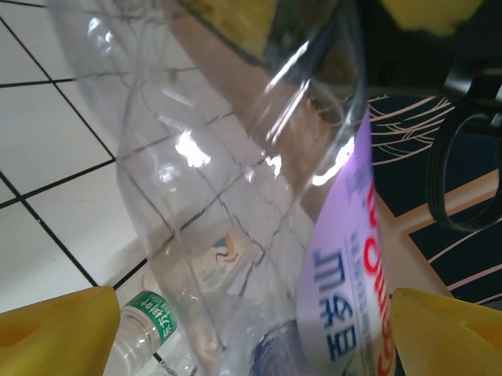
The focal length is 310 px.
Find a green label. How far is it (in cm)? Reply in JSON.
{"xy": [149, 301], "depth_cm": 22.0}
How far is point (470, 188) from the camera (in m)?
0.536
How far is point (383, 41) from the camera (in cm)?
8.5
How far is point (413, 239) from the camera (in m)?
0.608
